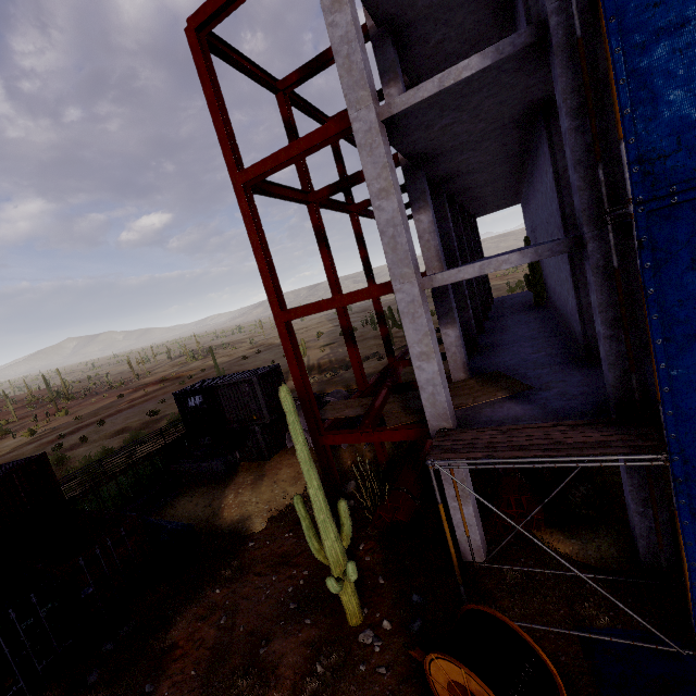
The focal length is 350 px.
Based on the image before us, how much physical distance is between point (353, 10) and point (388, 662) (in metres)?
14.4

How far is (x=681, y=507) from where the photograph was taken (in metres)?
5.70

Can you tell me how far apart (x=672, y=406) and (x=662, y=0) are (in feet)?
18.0

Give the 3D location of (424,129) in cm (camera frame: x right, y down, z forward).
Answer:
(203, -577, 920)

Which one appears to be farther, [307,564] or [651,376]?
[307,564]

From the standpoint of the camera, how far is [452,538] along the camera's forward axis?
416 inches

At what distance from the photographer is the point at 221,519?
588 inches

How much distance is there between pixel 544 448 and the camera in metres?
6.71

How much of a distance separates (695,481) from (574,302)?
6.72 metres

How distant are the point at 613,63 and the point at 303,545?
14.1 m

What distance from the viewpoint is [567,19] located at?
6.09 metres

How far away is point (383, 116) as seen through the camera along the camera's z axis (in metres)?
7.98

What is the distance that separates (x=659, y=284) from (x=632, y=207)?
3.93 feet

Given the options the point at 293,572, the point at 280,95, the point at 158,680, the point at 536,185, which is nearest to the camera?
the point at 158,680

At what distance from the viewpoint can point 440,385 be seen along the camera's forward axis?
8695 millimetres

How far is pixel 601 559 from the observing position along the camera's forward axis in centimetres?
848

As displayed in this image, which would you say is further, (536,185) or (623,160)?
(536,185)

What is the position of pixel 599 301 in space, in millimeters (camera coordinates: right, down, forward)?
(5005, -919, 6918)

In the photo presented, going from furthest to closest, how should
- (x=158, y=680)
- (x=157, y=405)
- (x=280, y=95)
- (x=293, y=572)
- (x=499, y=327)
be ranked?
(x=157, y=405), (x=499, y=327), (x=280, y=95), (x=293, y=572), (x=158, y=680)

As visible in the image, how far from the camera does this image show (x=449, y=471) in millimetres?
9180

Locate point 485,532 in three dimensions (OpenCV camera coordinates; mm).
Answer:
(4138, 5545, 10469)

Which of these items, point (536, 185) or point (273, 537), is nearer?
point (273, 537)

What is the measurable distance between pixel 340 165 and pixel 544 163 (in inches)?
347
